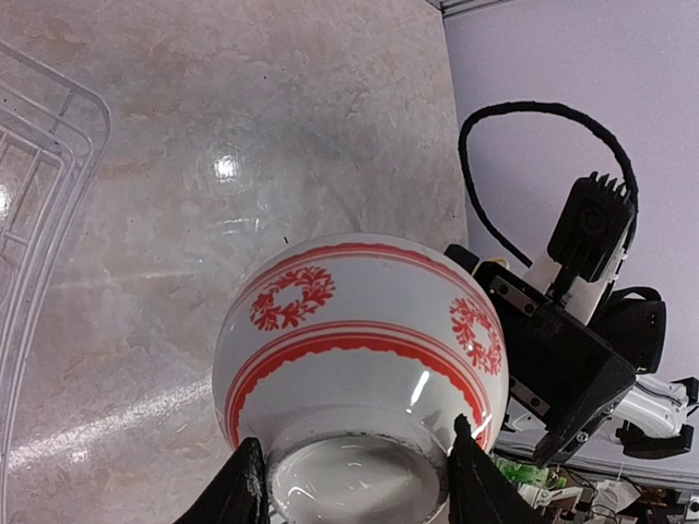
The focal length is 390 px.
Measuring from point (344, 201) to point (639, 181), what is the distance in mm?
537

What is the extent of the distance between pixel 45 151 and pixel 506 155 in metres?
0.747

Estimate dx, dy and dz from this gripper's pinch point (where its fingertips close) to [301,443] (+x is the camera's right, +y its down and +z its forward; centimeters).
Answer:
(-1.2, -0.9, -1.3)

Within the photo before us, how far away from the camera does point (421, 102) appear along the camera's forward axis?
587 mm

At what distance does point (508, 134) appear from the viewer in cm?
70.2

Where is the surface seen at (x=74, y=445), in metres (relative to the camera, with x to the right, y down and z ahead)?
(-0.223, 0.148, 0.232)

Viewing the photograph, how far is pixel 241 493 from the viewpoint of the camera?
7.4 cm

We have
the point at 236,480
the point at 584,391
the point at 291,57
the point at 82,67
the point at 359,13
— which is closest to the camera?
the point at 236,480

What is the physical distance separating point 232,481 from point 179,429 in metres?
0.289

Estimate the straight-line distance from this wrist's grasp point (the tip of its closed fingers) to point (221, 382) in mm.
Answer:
45

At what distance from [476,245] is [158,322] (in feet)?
2.070

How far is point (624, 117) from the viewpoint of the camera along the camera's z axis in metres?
0.540

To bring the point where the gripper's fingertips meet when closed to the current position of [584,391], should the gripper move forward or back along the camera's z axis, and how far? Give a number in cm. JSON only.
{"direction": "forward", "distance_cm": 7.4}

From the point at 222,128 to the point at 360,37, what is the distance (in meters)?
0.269

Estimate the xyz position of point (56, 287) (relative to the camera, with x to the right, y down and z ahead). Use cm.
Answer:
(-21.9, 1.8, 23.0)

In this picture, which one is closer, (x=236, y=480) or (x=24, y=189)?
(x=236, y=480)

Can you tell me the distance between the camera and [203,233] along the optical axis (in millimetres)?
327

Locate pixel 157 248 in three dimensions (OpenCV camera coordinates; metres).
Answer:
(-0.160, -0.012, 0.295)

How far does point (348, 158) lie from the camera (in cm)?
46.3

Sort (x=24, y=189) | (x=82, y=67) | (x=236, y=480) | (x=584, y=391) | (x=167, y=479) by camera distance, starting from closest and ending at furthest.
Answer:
(x=236, y=480), (x=584, y=391), (x=24, y=189), (x=82, y=67), (x=167, y=479)

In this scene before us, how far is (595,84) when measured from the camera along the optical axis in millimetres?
560

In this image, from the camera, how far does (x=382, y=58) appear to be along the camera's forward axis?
0.510 metres

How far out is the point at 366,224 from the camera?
1.619ft

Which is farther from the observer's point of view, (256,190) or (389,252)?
(256,190)

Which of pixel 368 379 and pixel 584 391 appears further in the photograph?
pixel 584 391

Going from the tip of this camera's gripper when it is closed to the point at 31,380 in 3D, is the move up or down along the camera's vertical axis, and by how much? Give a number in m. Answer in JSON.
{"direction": "down", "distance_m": 0.038}

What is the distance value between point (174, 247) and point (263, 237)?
96 millimetres
